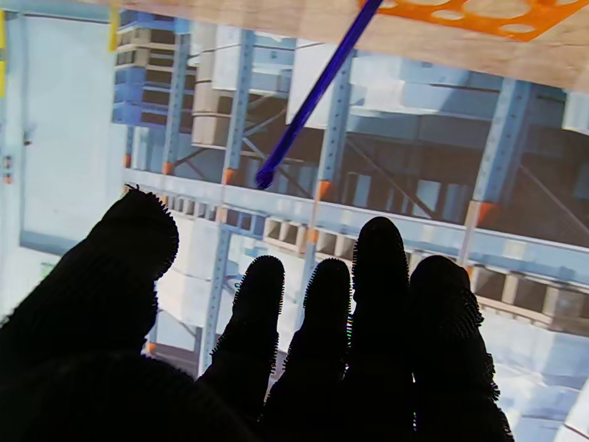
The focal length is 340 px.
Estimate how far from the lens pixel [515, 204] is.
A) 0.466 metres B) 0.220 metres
A
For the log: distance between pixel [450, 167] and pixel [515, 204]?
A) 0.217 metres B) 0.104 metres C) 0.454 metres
B
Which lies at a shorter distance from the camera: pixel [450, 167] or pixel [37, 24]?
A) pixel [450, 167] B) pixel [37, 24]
A
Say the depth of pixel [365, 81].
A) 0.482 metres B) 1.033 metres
A
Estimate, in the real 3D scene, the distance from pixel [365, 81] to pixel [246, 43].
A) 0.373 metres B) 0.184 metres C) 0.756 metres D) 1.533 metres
B
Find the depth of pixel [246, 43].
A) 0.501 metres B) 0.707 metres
A
